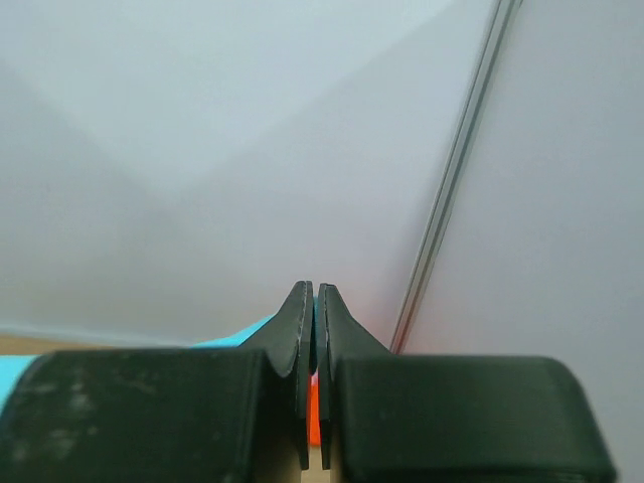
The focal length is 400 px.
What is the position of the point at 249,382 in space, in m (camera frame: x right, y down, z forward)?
(-0.007, 0.013, 0.036)

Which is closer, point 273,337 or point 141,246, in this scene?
point 273,337

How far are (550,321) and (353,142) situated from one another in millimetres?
471

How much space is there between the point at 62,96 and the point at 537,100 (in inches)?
31.90

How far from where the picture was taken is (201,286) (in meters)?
0.918

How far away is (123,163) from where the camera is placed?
781mm

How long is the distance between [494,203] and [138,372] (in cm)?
68.1

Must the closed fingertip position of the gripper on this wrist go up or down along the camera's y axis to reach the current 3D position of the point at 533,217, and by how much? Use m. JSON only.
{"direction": "up", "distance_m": 0.050}

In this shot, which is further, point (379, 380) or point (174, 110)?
point (174, 110)

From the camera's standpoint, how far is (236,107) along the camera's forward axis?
73.8cm

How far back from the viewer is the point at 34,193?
31.66 inches

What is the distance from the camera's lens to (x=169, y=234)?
856 millimetres

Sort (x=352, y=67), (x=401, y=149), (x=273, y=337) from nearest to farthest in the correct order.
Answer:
(x=273, y=337)
(x=352, y=67)
(x=401, y=149)

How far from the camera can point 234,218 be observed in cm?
84.2

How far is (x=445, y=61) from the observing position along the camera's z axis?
2.334 feet

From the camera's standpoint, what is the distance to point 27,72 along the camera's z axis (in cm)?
70.2

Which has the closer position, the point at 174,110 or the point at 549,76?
the point at 549,76

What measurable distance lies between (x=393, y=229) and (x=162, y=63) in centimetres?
55.6

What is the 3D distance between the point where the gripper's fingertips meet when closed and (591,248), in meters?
0.410

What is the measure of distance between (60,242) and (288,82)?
1.987 ft

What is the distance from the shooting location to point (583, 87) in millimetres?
479

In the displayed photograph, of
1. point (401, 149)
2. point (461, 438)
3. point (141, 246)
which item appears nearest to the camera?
point (461, 438)

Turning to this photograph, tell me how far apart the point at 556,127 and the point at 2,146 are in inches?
37.98

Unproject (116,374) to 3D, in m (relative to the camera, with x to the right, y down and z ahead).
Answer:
(-0.018, 0.011, 0.033)

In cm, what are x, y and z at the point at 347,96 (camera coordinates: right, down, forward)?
(4.5, -27.1, 73.4)

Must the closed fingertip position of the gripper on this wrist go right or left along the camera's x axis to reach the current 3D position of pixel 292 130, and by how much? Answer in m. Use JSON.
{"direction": "left", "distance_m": 0.058}

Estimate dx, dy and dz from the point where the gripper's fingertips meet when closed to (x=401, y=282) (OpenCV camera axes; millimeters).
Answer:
(187, 78, 778)
